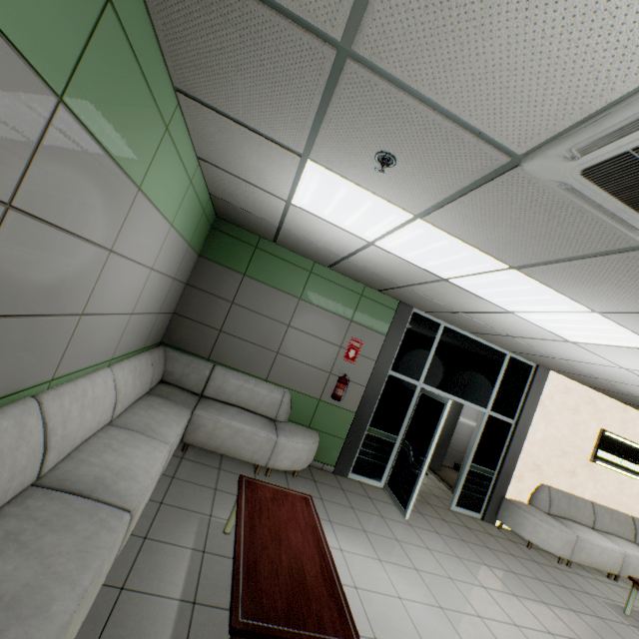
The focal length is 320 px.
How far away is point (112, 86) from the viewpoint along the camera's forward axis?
5.33 feet

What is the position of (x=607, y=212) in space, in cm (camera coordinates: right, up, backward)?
(148, 55, -164)

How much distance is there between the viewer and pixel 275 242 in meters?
5.30

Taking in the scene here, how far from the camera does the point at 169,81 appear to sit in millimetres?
2129

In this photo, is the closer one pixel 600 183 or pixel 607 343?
pixel 600 183

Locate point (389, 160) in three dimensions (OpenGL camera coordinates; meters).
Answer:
(0.44, 1.00, -2.02)

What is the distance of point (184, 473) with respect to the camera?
12.5 feet

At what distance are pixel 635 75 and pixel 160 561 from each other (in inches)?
151

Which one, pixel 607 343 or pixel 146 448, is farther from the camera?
pixel 607 343

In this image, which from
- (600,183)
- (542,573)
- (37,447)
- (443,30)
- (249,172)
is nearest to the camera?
(443,30)

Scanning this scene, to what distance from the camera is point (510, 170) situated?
1.70m

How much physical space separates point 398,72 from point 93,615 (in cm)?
341

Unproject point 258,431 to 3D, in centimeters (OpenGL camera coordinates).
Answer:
(-86, -157, -446)

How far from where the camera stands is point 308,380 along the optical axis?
554cm

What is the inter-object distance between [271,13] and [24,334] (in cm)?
203

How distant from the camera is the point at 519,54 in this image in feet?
3.76

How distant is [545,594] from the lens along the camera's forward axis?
442cm

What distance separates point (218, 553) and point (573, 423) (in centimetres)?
738

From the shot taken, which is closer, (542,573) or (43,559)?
(43,559)

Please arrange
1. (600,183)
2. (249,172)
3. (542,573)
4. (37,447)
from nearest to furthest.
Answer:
1. (600,183)
2. (37,447)
3. (249,172)
4. (542,573)

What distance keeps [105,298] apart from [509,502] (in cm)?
750

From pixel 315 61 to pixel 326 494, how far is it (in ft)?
16.4

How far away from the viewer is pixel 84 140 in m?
1.59
